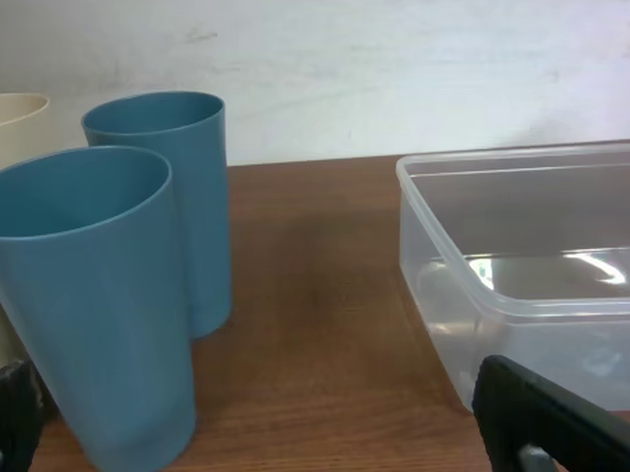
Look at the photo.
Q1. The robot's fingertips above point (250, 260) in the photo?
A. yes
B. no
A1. B

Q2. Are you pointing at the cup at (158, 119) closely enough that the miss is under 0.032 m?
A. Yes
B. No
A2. B

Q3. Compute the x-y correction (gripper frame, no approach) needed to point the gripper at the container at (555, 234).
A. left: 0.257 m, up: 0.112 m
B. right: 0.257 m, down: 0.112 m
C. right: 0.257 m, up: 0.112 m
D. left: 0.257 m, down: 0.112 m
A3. B

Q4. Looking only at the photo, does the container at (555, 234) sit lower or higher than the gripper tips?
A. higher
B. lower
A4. A

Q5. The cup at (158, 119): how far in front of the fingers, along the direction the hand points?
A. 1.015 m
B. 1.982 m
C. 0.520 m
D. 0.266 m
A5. D

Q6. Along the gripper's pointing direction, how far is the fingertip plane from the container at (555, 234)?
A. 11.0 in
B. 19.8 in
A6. A

